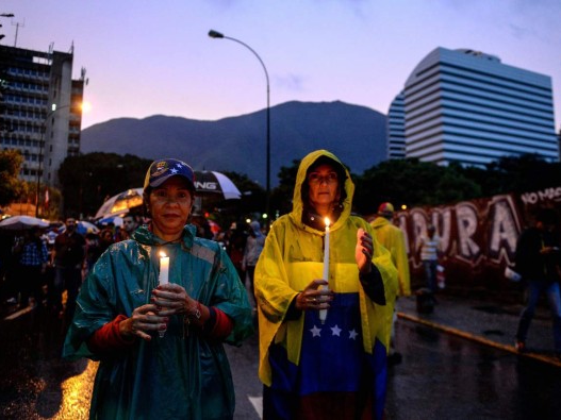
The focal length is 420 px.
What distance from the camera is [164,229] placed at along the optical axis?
2.01 meters

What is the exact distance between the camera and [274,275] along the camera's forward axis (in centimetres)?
239

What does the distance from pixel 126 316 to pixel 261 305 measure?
805mm

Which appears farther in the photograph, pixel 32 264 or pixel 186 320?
pixel 32 264

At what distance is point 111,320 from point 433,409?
3583 mm

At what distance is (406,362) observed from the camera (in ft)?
19.2

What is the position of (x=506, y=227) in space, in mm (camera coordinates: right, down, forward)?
(6285, 475, 11625)

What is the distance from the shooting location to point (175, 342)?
6.01ft

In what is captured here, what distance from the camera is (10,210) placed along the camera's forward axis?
1535 inches

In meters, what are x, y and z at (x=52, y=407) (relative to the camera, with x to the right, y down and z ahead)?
(-2.25, 1.95, 4.13)

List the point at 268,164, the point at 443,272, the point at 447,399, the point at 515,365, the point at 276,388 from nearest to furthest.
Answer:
the point at 276,388
the point at 447,399
the point at 515,365
the point at 443,272
the point at 268,164

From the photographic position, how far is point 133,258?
1904mm

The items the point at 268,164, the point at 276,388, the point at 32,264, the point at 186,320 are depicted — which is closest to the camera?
the point at 186,320

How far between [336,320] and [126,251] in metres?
1.19

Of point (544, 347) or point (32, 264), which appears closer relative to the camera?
point (544, 347)

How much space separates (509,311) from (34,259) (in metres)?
11.5

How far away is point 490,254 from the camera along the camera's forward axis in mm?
12181

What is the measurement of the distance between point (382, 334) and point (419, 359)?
4.12 metres

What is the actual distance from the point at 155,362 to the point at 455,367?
5.04m

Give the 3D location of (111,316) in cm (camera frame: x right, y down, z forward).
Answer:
(-74, 46, 183)

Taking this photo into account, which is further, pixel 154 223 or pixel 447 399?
pixel 447 399

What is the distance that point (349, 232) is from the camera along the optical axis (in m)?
2.56

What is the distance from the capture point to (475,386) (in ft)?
16.0
